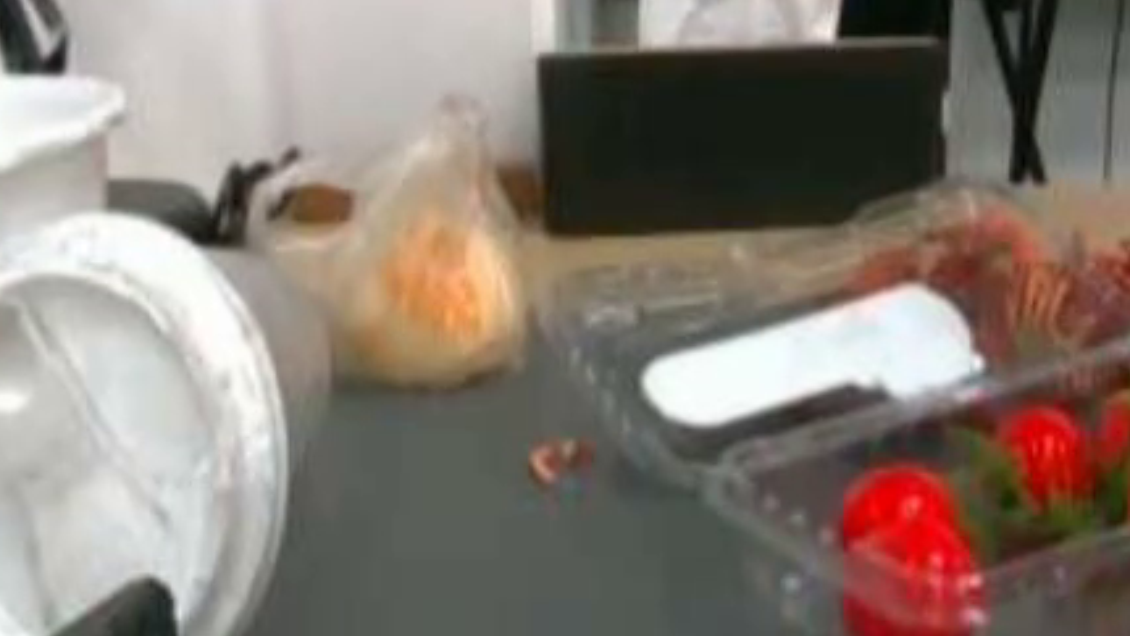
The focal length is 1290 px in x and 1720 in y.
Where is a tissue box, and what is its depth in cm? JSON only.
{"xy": [737, 132], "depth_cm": 72.8}
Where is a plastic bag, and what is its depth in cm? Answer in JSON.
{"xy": [421, 290], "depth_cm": 50.0}
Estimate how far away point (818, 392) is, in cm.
42.1
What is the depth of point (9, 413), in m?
0.289
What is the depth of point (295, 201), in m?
0.805
